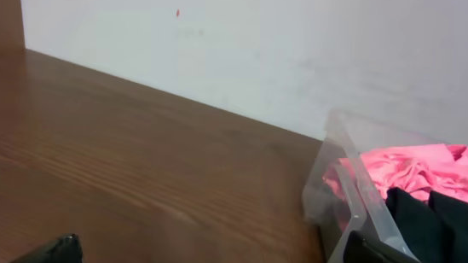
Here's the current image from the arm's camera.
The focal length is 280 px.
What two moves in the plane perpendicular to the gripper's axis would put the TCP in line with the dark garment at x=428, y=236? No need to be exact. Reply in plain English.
Shift 8 in right and 4 in down.
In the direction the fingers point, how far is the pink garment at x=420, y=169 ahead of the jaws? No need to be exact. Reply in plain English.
8 in.
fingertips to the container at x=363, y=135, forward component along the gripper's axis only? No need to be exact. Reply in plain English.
11 in along the approach axis.
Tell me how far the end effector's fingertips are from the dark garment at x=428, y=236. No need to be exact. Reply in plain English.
Approximately 10 in.
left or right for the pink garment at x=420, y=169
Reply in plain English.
Should be right.
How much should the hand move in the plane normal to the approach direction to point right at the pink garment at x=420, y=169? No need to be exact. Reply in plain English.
Shift 10 in right and 3 in down.
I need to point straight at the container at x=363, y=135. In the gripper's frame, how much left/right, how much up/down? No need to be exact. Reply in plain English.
You'd move 9 in right and 3 in down.
